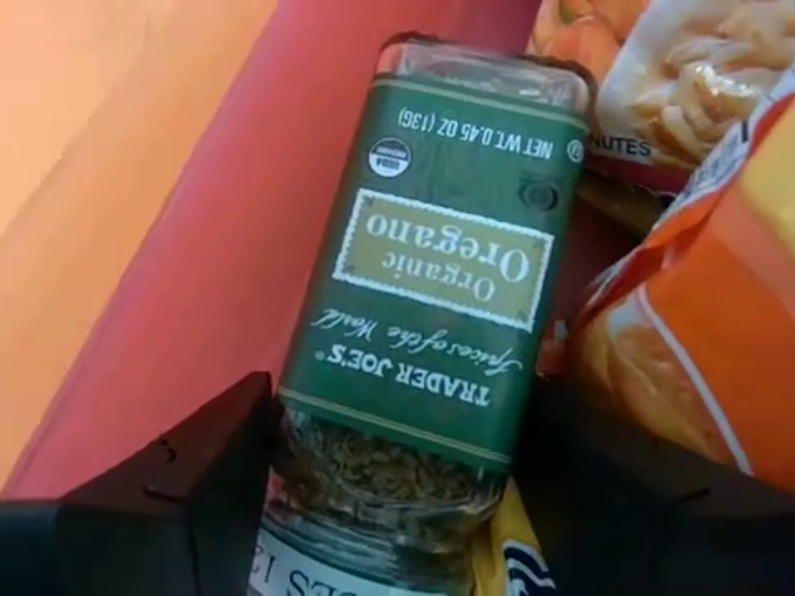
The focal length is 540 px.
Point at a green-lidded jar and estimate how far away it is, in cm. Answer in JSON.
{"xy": [418, 331], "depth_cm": 8.6}
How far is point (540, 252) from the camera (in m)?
0.086
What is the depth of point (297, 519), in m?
0.088
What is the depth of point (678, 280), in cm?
7.4
